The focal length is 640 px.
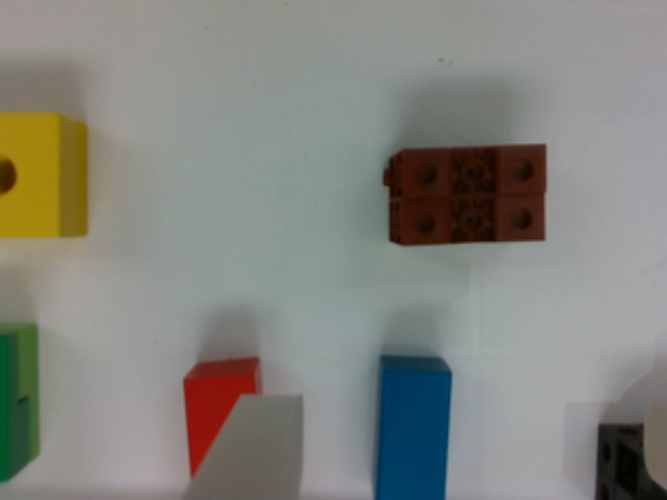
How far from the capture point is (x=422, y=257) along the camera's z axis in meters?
0.287

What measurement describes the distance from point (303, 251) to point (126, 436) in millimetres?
114

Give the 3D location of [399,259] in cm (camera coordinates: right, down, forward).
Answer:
(2.9, 0.5, 28.7)

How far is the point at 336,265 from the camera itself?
0.286 m

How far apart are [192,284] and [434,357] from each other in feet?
0.372

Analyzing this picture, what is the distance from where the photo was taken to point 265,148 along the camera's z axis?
282 millimetres

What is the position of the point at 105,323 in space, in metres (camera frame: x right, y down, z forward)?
(-0.101, 0.033, 0.284)

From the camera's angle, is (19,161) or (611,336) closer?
(19,161)

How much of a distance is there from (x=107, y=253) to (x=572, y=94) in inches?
8.53

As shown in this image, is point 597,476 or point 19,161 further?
point 597,476

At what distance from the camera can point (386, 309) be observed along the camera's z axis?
288 millimetres

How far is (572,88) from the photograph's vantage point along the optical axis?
28.5 centimetres

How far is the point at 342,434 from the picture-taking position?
0.290 m

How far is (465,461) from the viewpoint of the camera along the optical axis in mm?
292

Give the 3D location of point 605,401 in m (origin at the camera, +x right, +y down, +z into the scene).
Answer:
(0.123, 0.069, 0.293)

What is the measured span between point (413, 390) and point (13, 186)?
0.185 meters

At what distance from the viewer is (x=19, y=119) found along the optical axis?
0.816ft

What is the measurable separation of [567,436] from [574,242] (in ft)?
0.290

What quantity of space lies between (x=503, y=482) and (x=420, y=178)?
14.7 cm

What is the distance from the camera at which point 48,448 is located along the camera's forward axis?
286 millimetres

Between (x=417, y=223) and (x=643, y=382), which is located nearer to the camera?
(x=417, y=223)
